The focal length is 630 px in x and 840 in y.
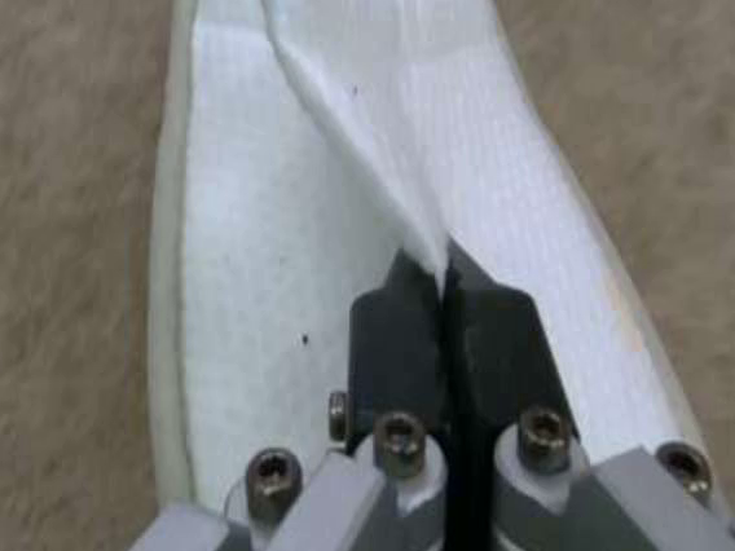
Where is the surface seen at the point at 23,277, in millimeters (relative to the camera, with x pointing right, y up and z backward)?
(-97, -1, -174)

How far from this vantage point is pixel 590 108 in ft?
0.76

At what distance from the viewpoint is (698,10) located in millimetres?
262

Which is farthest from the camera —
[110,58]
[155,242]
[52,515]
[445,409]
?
[110,58]

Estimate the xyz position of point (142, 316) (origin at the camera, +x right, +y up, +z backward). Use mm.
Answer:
(-63, -9, -175)

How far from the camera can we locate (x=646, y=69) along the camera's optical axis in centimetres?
24.5

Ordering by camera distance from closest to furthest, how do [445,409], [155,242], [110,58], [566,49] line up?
[445,409] → [155,242] → [110,58] → [566,49]

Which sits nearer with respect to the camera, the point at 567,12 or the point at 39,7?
the point at 39,7

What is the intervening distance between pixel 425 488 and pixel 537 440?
0.02m

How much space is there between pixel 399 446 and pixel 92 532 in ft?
0.33

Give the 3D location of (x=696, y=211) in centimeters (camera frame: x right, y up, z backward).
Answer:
(12.1, 1.7, -22.3)

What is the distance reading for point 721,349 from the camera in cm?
20.4

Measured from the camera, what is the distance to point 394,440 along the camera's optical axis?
93 mm

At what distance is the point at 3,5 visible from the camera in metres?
0.20

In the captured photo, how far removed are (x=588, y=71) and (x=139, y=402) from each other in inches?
7.28

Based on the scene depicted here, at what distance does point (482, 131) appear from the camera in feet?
0.57

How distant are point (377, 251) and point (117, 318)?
0.08 metres

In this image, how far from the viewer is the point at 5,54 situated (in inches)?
7.81

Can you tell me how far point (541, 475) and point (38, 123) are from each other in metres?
0.17

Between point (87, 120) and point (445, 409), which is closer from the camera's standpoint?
point (445, 409)

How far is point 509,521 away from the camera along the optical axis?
0.297 ft

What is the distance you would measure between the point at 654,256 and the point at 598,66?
2.51 inches

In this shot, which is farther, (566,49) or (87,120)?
(566,49)
